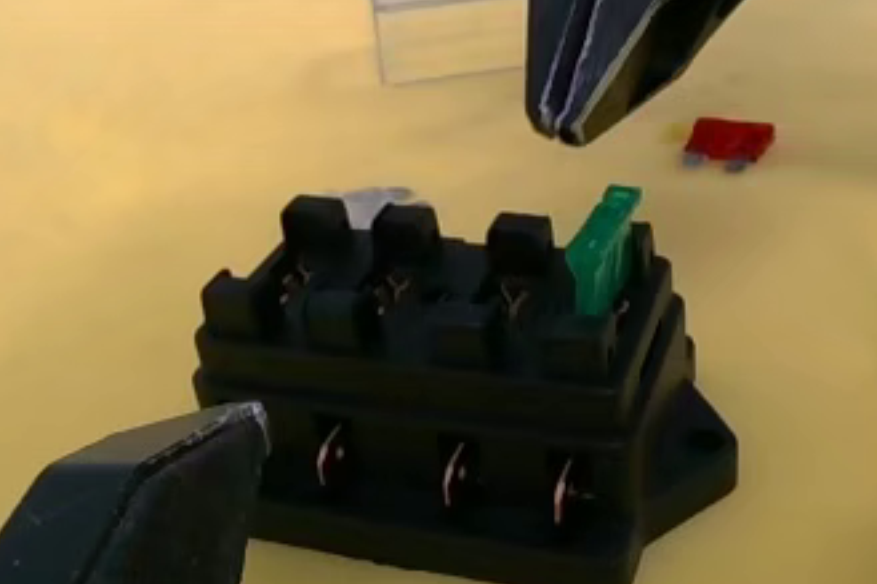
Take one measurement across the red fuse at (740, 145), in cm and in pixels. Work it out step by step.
Physical span ~ 1.8 cm
Endpoints: (690, 140), (769, 148)
Apparent span = sqrt((769 - 690)**2 + (148 - 140)**2) = 79 px
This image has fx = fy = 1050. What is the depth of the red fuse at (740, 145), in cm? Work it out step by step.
Distance from the camera = focal length * physical span / apparent span = 1050 * 1.8 / 79 = 23.9 cm
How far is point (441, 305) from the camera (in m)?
0.14
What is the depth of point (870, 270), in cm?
19.5
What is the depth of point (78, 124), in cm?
28.5
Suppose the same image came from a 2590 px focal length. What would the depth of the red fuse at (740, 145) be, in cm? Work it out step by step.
Distance from the camera = focal length * physical span / apparent span = 2590 * 1.8 / 79 = 59.0 cm
